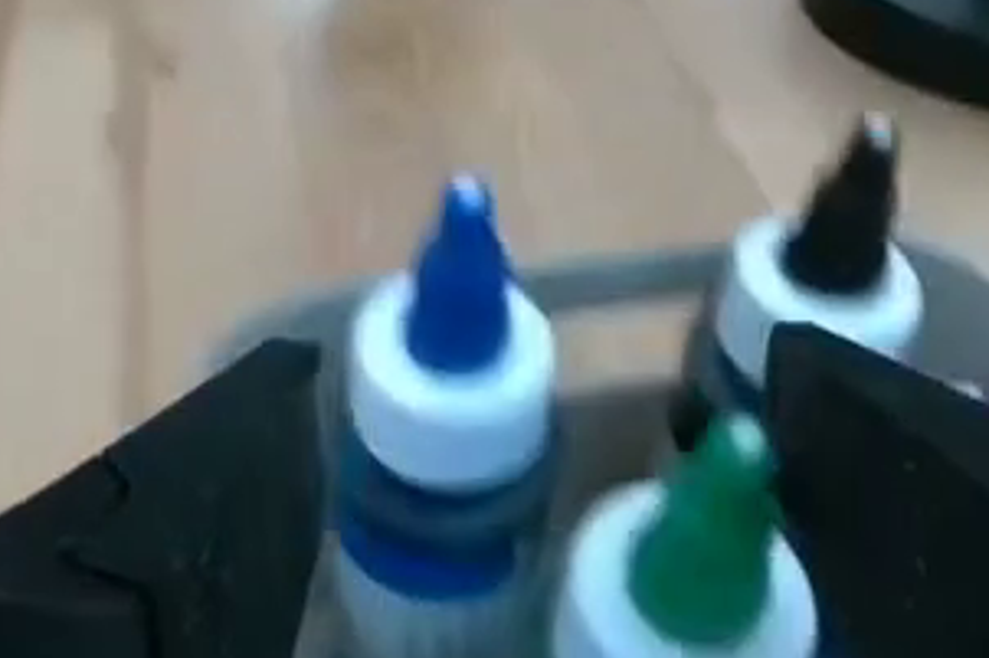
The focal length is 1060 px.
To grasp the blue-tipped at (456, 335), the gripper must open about 1.1 centimeters.
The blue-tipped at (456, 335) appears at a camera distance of 13.2 centimeters.
